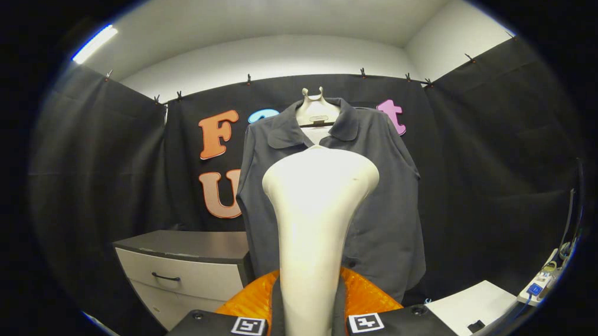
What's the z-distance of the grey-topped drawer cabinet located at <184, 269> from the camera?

39.0 cm

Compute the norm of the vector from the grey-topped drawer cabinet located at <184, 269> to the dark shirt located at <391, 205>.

58.0 cm

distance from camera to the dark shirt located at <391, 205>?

41.2 cm

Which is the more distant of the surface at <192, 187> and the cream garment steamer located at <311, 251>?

the surface at <192, 187>

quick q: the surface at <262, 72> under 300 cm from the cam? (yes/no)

yes

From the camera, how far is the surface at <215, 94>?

124.0 cm

